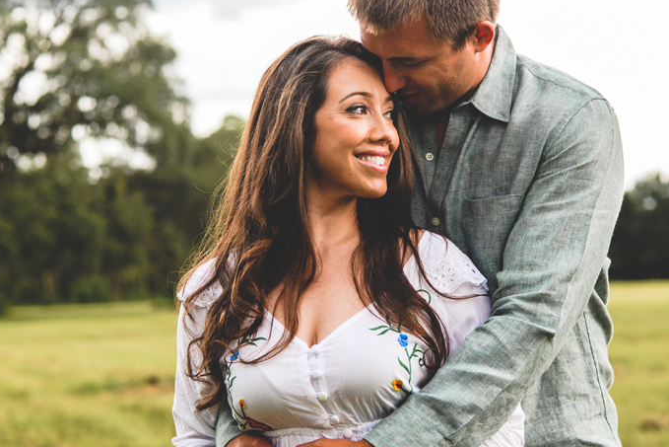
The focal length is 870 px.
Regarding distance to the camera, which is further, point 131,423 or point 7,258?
point 7,258

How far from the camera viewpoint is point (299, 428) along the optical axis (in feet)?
6.67

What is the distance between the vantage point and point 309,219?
7.36 ft

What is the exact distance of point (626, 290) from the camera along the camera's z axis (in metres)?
38.2

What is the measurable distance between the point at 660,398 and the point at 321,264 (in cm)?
805

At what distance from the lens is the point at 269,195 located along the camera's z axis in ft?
7.29

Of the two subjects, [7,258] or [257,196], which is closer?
[257,196]

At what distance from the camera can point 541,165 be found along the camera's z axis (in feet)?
6.89

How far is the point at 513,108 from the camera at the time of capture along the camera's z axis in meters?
2.21

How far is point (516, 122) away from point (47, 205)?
31.0 meters

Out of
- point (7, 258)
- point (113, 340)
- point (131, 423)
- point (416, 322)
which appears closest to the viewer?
point (416, 322)

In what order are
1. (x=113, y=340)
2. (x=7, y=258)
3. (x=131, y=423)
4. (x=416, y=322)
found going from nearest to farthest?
1. (x=416, y=322)
2. (x=131, y=423)
3. (x=113, y=340)
4. (x=7, y=258)

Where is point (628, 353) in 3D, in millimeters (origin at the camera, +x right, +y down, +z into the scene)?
(4595, 2032, 13226)

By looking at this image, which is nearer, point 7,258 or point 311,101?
point 311,101

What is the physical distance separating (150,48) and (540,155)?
34.6 m

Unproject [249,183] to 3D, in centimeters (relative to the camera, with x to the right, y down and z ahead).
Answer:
(-21, -10, 227)

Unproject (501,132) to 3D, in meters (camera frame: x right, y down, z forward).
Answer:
(0.42, -0.23, 2.19)

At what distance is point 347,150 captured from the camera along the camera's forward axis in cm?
214

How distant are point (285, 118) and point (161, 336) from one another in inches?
749

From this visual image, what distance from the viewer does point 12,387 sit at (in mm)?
12287

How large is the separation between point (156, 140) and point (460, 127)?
3446 cm

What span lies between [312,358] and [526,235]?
56 cm

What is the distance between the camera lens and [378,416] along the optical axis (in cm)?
198
